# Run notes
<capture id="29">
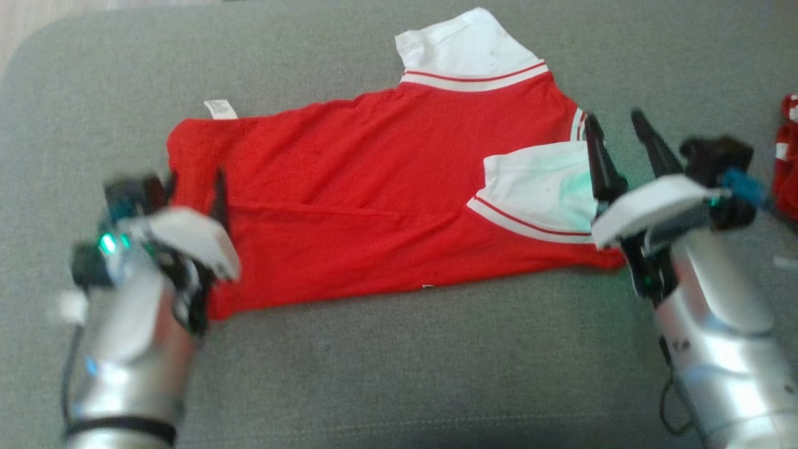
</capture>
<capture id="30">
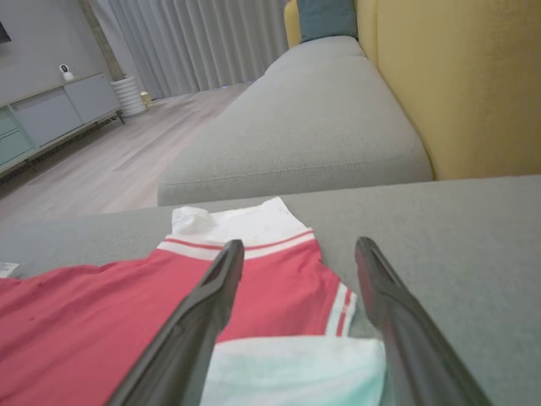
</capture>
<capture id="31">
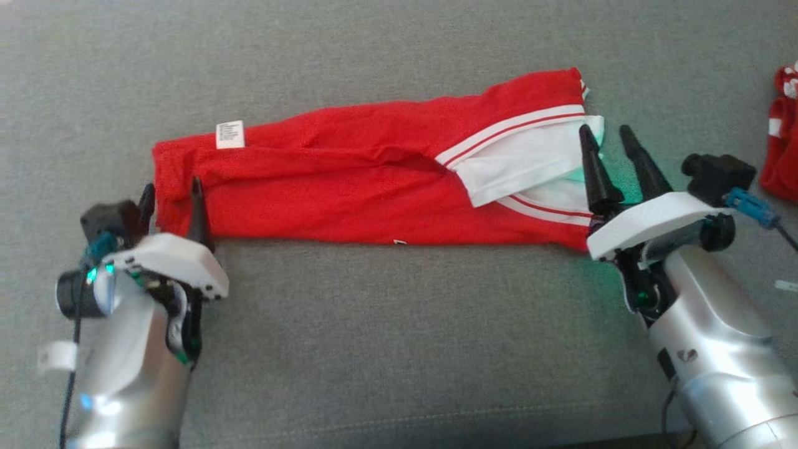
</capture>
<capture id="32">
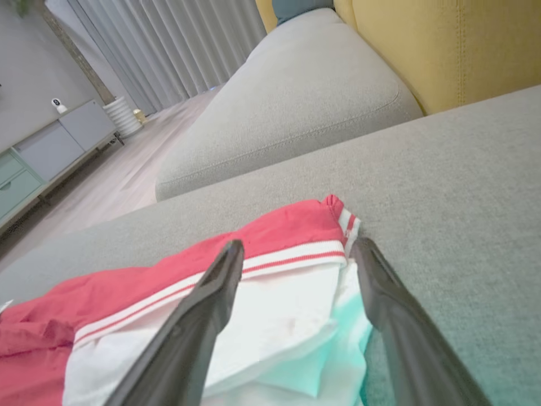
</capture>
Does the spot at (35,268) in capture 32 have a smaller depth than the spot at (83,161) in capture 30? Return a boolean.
True
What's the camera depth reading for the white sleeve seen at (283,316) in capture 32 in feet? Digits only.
0.4
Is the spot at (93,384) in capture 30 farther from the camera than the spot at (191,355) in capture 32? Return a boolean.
True
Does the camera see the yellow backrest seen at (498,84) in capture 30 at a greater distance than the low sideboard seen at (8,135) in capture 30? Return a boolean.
False
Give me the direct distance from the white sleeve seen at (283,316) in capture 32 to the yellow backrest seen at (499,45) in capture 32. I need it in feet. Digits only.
1.4
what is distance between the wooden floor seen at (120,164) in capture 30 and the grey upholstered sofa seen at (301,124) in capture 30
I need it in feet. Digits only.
5.5
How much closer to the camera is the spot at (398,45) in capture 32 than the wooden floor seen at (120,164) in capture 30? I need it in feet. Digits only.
4.4
